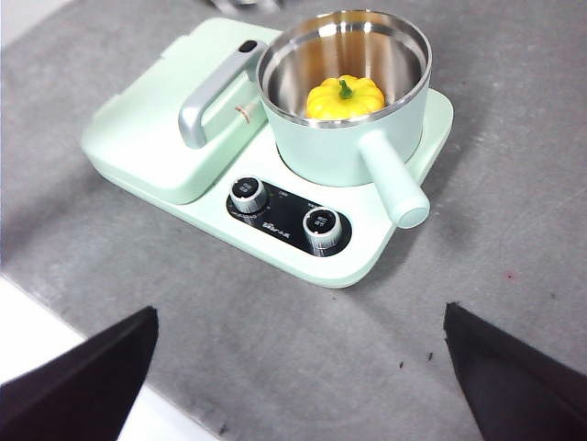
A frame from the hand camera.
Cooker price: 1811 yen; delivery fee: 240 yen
> Would you say the spot at pixel (138,322) sits under 190 mm away from the camera? (Y/N)
Y
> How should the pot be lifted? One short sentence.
Grip it by its long side handle and keep it level so nothing falls out.
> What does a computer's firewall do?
Filters network traffic
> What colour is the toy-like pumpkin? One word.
Yellow
> How far off is the spot at pixel (388,246) from whoever took this picture?
421 mm
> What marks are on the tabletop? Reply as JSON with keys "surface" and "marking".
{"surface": "tabletop", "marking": "small specks and spots"}
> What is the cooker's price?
1811 yen
